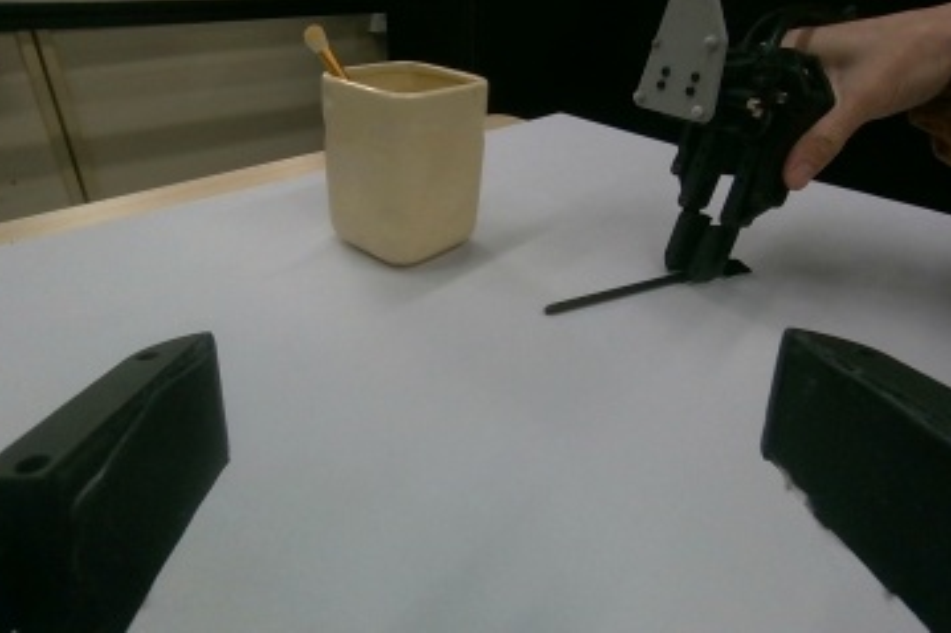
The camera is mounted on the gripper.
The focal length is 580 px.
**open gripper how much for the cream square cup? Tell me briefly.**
The cream square cup has a width of 0.097 m.

